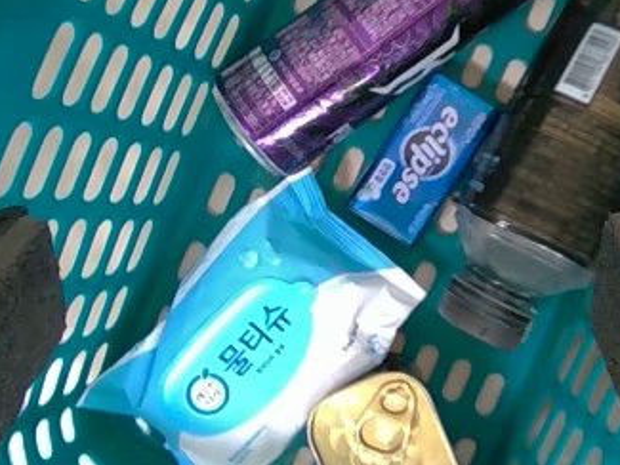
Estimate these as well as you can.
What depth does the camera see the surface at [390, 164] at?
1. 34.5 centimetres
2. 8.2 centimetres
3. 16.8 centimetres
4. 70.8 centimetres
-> 1.
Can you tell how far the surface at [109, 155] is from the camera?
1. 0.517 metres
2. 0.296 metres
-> 2.
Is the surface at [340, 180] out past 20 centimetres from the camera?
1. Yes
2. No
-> 1.
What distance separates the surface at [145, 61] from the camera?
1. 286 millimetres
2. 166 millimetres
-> 1.
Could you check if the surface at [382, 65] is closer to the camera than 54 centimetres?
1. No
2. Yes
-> 2.
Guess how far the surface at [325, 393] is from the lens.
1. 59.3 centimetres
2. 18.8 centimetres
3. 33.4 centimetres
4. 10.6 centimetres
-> 3.
